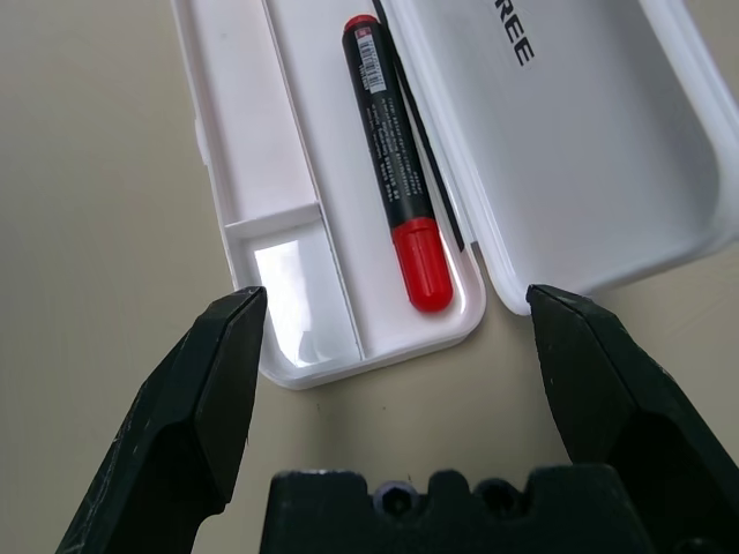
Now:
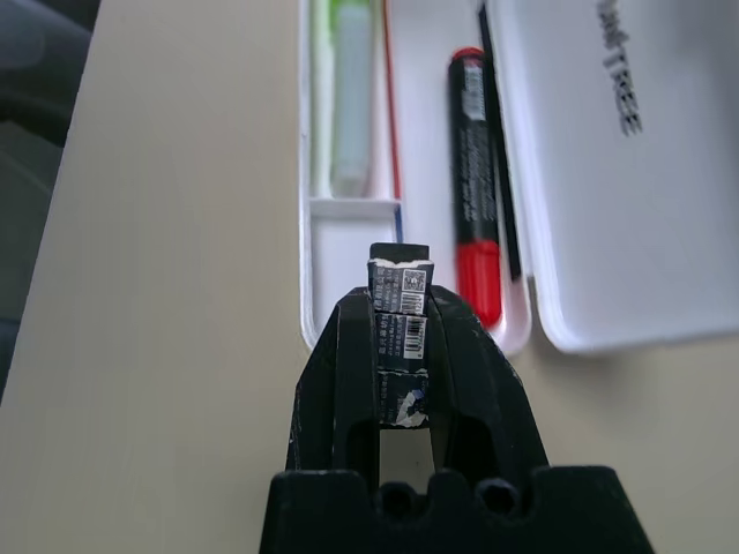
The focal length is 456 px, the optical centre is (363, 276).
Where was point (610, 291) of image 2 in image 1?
[548, 241]
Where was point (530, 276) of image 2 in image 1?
[474, 242]
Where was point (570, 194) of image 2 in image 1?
[491, 144]
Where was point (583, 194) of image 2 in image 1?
[501, 141]
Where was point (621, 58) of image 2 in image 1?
out of view
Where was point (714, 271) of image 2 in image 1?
[634, 198]
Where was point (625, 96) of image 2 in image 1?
[511, 22]
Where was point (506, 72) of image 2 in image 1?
[404, 28]
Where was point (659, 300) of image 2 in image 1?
[593, 242]
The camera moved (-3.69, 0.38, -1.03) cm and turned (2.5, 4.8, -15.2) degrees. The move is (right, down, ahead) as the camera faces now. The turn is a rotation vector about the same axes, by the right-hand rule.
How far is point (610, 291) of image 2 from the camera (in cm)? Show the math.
Match in image 1: (548, 241)
Lens distortion: small
Without the rotation = (548, 241) rotated by (-2.5, -4.8, 15.2) degrees = (505, 305)
Shift in x = 505 - 610 = -105 px
Pixels from centre = 505 - 363 = 142 px
Depth = (focal length · move right - pixels from centre · move ahead) / shift = (456 · (-3.69) - 142 · (-1.03)) / (-105) = (-1682.64 - (-146.26)) / (-105) = -1536.38 / (-105) = 14.6 cm
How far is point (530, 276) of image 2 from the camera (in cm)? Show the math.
Match in image 1: (474, 242)
Lens distortion: small
Without the rotation = (474, 242) rotated by (-2.5, -4.8, 15.2) degrees = (437, 287)
Shift in x = 437 - 530 = -93 px
Pixels from centre = 437 - 363 = 74 px
Depth = (focal length · move right - pixels from centre · move ahead) / shift = (456 · (-3.69) - 74 · (-1.03)) / (-93) = (-1682.64 - (-76.22)) / (-93) = -1606.42 / (-93) = 17.3 cm
